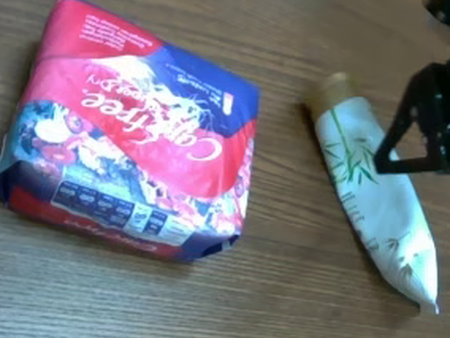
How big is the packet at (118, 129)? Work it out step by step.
Real size ≈ 12.7 cm
Opposite edges: (24, 95), (248, 177)
Apparent size = √((248 − 24)² + (177 − 95)²) = 239 px
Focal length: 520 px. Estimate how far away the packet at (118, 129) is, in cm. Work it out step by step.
Distance = focal length × real size / apparent size = 520 × 12.7 / 239 = 27.6 cm
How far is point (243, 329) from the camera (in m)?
0.34
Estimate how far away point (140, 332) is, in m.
0.31
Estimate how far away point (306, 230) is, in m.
0.40
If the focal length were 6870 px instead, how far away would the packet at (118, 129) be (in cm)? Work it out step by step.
Distance = focal length × real size / apparent size = 6870 × 12.7 / 239 = 365.1 cm
